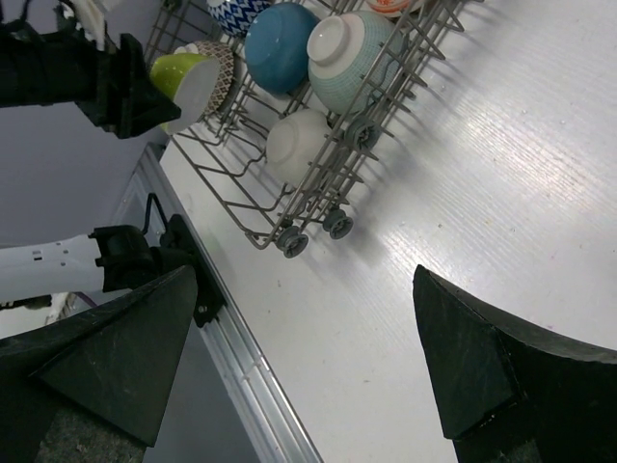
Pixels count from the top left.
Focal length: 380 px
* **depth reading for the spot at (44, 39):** 32.3 cm
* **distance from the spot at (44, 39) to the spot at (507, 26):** 40.8 cm
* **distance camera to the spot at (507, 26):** 34.0 cm
